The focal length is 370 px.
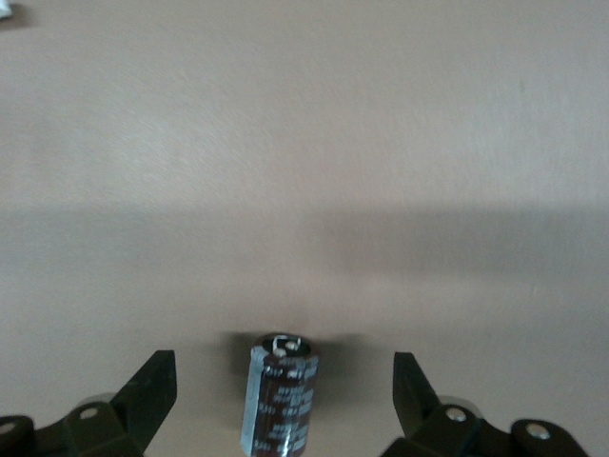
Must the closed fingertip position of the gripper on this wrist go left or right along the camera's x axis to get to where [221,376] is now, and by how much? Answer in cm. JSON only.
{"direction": "left", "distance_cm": 3.2}

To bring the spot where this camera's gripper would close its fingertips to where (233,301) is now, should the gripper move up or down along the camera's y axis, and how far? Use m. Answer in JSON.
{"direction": "up", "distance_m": 0.030}

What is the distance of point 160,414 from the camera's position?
0.14m

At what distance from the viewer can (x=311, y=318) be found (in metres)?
0.17

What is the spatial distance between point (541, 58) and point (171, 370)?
200mm

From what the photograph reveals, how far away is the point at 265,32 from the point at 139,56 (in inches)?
2.27

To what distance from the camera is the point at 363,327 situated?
0.565 ft

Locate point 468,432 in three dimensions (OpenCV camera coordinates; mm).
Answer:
(43, 53, 97)

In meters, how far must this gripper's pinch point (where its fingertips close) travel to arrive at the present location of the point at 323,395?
0.03

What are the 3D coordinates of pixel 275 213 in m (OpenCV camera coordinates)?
(-0.015, -0.009, 0.168)

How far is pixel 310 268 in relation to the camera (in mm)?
170

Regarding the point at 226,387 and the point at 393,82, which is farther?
the point at 226,387

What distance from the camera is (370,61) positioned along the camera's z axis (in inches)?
6.20

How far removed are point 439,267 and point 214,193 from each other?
0.11 meters

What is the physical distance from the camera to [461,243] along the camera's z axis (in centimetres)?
16.5

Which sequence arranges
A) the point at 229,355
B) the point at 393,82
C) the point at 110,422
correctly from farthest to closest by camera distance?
the point at 229,355, the point at 393,82, the point at 110,422

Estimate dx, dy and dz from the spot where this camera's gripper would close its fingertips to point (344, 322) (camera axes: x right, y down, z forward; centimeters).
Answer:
(2.8, -2.0, 0.8)

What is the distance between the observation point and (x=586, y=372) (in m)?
0.17

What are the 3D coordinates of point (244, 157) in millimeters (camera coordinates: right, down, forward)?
(-29, -34, 166)

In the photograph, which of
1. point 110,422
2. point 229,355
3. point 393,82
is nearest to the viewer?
point 110,422

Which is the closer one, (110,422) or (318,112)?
(110,422)

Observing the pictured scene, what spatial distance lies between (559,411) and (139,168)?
22.6cm

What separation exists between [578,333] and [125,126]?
0.23 m

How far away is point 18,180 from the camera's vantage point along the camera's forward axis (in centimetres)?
17.4

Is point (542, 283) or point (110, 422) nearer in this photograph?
point (110, 422)

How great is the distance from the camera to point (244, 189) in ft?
0.55

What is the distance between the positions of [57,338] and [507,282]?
21.8cm
